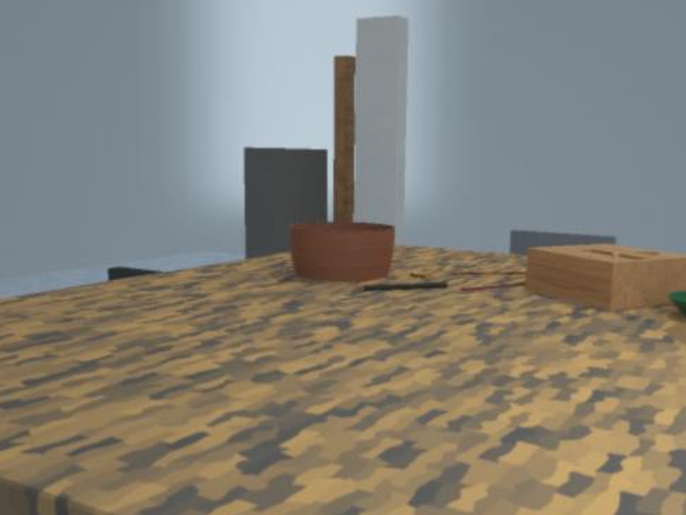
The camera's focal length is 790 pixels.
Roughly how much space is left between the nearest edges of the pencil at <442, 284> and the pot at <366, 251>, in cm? 7.9 cm
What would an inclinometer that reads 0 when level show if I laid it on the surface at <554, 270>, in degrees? 90 deg
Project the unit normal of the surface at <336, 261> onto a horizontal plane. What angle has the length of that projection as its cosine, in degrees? 8 deg
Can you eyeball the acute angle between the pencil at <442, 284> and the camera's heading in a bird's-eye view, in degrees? 74 deg
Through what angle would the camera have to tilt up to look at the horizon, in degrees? 7 deg
